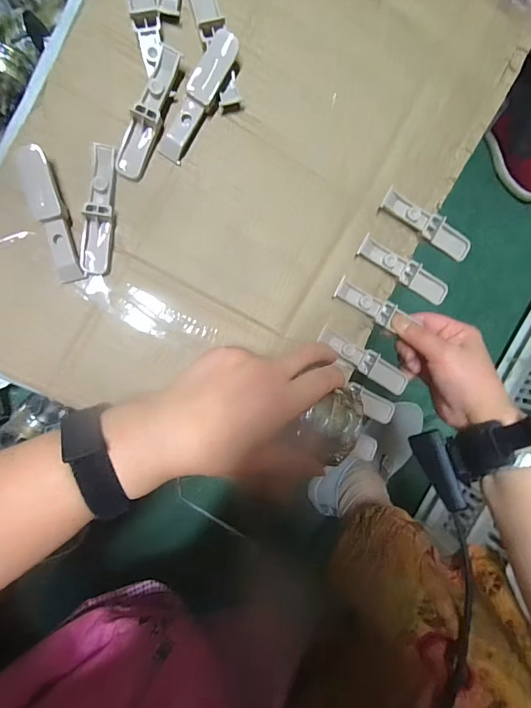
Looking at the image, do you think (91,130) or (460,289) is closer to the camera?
(91,130)

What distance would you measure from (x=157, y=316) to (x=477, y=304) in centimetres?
60.6

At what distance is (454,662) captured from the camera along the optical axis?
0.899 feet

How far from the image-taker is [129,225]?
1.022 ft

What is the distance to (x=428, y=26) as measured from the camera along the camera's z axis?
31.4 cm

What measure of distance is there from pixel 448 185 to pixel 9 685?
55.7 centimetres

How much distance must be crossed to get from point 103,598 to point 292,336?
1.155 ft

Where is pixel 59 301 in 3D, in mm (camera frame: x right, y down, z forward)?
(-168, -43, 306)

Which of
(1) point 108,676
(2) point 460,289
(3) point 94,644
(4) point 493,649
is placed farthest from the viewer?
(2) point 460,289

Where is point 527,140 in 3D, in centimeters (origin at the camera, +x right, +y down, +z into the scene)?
(44.6, -36.1, 63.8)

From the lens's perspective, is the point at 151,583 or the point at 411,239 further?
the point at 151,583

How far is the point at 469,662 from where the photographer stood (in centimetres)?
27.0

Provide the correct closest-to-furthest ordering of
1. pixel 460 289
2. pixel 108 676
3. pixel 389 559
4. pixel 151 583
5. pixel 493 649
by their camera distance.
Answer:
pixel 493 649
pixel 108 676
pixel 389 559
pixel 151 583
pixel 460 289

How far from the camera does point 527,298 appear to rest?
2.303 feet

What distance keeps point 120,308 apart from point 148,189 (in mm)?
100

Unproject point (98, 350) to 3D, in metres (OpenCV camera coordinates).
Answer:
(-0.140, -0.003, 0.315)

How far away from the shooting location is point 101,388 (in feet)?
1.038

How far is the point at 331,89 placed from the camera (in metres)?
0.314

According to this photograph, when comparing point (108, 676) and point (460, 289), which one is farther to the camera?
point (460, 289)

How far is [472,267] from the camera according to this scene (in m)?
0.680

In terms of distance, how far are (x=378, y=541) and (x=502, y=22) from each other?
1.661ft

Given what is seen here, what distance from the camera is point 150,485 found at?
0.738 ft

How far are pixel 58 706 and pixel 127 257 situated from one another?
1.153ft
